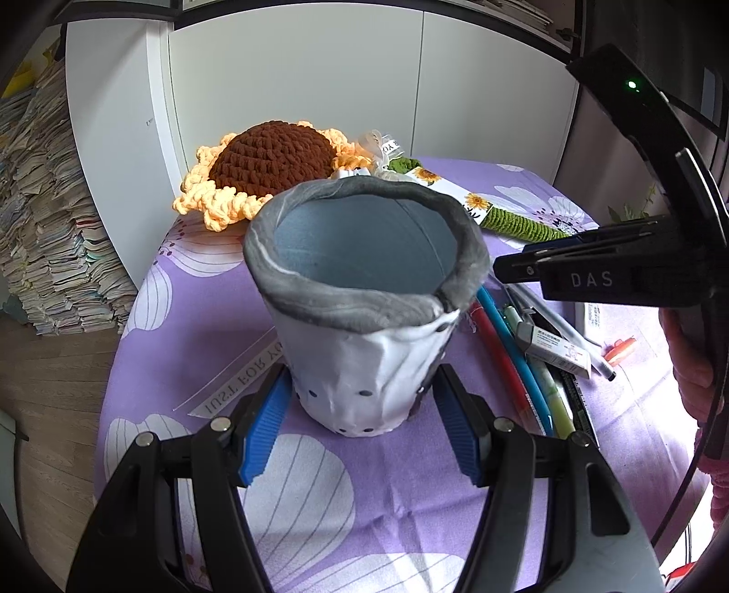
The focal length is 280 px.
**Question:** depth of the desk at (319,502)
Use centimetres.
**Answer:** That's 10.2 centimeters.

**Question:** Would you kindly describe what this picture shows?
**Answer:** A white container with a grey rim stands between two gripper jaws on a table with a purple floral cloth, with pens and a crocheted sunflower nearby, while a hand holds a black device marked DAS at the right.

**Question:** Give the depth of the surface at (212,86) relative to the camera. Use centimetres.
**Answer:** Close to 37.4 centimeters.

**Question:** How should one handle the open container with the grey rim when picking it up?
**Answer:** Grip it gently by its sides and keep it upright so that its walls are not crushed.

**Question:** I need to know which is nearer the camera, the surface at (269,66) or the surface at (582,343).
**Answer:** The surface at (582,343).

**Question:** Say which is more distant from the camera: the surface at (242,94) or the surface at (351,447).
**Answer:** The surface at (242,94) lies farther out.

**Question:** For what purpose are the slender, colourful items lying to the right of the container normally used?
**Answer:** Writing or drawing

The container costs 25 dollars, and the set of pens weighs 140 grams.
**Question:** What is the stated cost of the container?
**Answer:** 25 dollars

